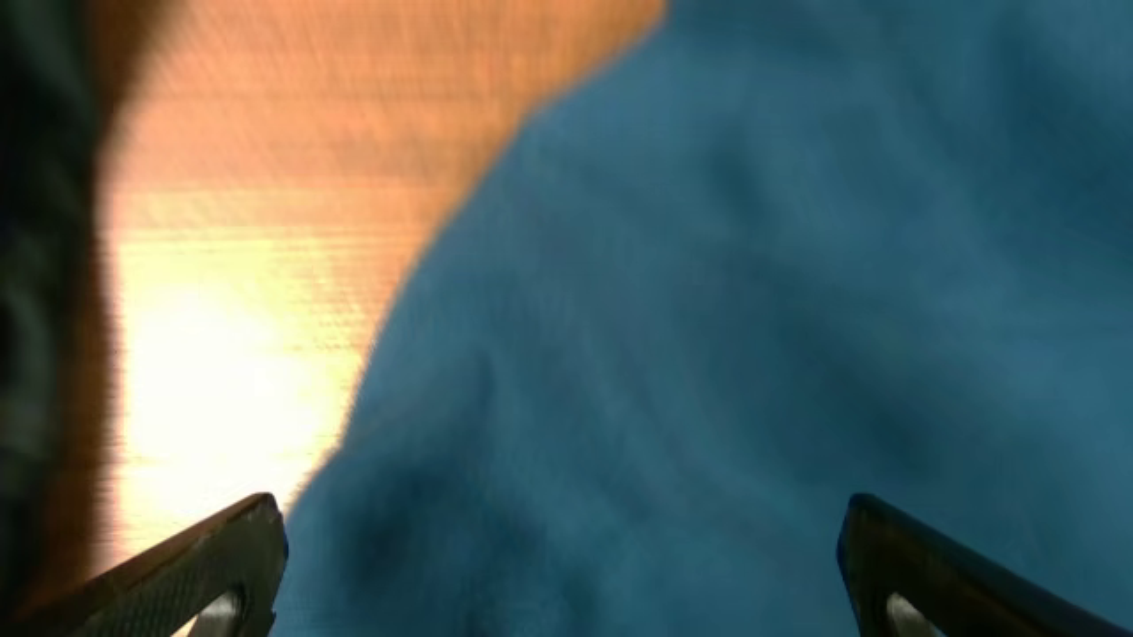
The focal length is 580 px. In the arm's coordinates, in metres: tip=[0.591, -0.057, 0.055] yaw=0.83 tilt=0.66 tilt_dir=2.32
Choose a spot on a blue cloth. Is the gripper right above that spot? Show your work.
Blue cloth: pixel (765, 306)
Where the gripper would land: (548, 488)
Offset right in the image ~ 0.065 m
Offset up in the image ~ 0.054 m
Image right, in the arm's axes = (cos(yaw), sin(yaw)) = (cos(0.83), sin(0.83)) = (0.675, 0.738)
Image up, in the arm's axes = (-sin(yaw), cos(yaw)) = (-0.738, 0.675)
Move = offset right * image right + offset up * image up = 0.065 * (0.675, 0.738) + 0.054 * (-0.738, 0.675) = (0.004, 0.084) m
New position = tip + move = (0.591, -0.057) + (0.004, 0.084) = (0.595, 0.027) m
Distance to move = sqrt(0.004**2 + 0.084**2) = 0.084 m
Lined up (within 0.02 m)? 0.084 >= 0.02, so no
